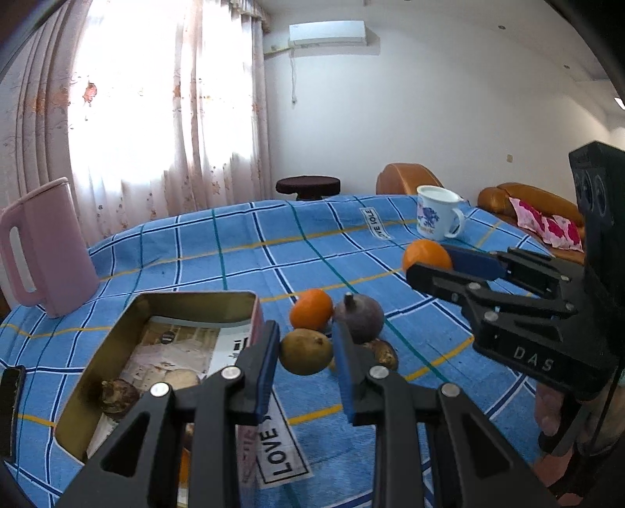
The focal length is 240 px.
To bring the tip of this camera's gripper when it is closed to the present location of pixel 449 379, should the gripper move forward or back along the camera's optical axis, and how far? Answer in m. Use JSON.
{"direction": "forward", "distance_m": 0.039}

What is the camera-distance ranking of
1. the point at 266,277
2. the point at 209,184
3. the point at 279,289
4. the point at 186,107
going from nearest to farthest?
the point at 279,289, the point at 266,277, the point at 186,107, the point at 209,184

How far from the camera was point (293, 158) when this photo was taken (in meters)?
2.415

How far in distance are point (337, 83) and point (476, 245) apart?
242.7 centimetres

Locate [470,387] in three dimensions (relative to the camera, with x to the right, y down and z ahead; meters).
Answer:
(0.148, 0.108, 0.156)

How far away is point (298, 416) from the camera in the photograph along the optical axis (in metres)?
0.157

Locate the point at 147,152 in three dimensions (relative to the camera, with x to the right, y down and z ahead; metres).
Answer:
(-0.836, -0.605, 0.951)

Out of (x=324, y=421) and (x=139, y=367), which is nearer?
(x=324, y=421)

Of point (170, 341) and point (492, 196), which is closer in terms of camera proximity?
point (170, 341)

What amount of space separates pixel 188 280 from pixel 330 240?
256mm

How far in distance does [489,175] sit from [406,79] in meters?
1.429

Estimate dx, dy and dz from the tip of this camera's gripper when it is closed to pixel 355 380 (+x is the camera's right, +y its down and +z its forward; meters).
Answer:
(0.018, 0.005, -0.054)

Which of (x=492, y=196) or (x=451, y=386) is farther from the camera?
(x=492, y=196)

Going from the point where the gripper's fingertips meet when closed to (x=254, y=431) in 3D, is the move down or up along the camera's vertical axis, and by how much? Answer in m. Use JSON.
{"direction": "down", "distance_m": 0.082}

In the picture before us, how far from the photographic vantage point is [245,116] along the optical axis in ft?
6.022

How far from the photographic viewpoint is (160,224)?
404mm

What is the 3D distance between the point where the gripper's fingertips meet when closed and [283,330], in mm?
119

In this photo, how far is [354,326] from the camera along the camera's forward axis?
204mm

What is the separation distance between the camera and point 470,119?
70.68 inches

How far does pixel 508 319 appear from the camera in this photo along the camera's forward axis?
7.2cm

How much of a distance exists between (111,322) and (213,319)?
0.160m

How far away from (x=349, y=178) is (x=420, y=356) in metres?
2.467

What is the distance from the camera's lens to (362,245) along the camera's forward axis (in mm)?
423

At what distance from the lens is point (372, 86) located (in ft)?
6.179

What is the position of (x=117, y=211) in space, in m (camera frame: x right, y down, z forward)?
(-0.883, -0.263, 0.843)

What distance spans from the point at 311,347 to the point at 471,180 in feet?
9.530

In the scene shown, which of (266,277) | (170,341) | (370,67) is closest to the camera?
(170,341)
